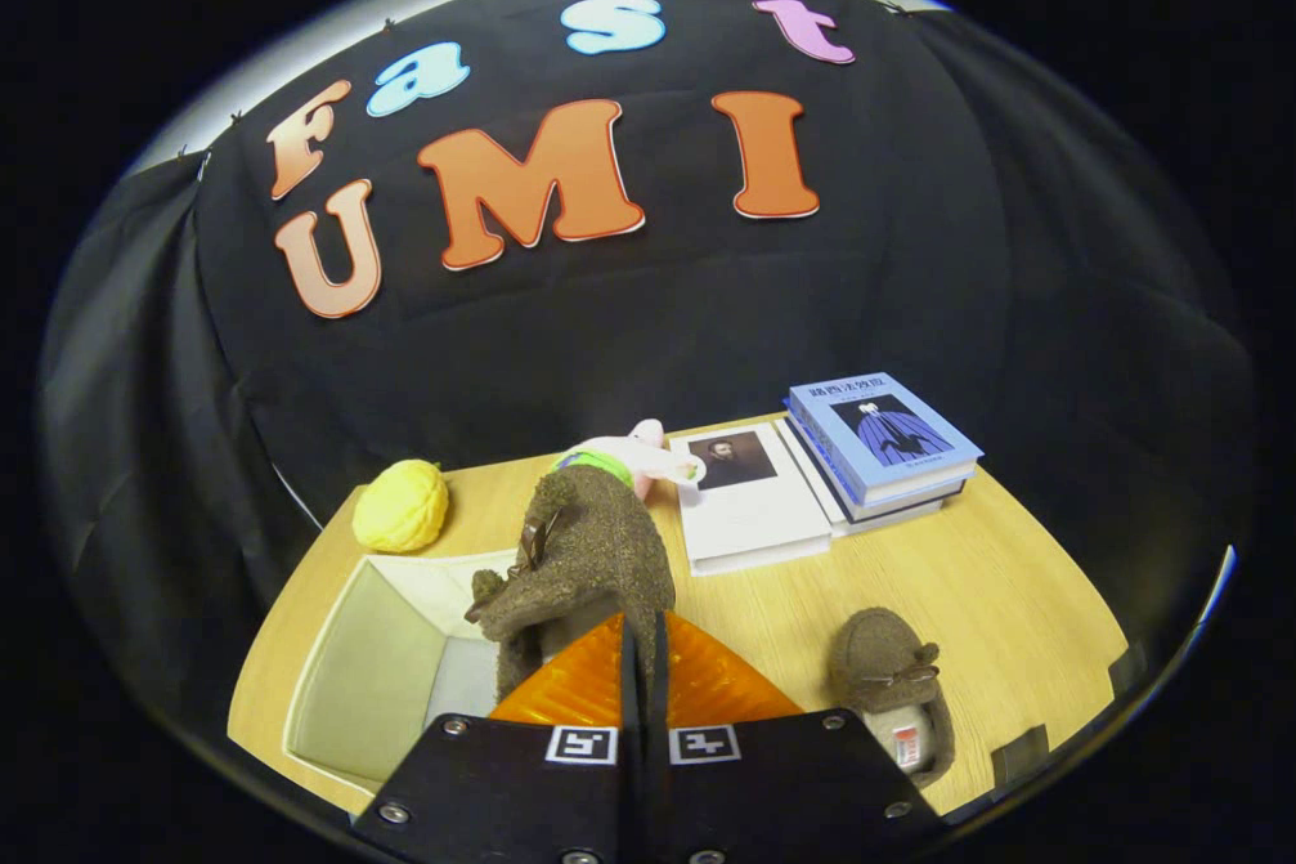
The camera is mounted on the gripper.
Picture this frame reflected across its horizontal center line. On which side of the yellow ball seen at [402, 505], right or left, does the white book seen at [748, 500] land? Right
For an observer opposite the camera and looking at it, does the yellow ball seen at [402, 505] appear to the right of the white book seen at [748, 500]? Yes
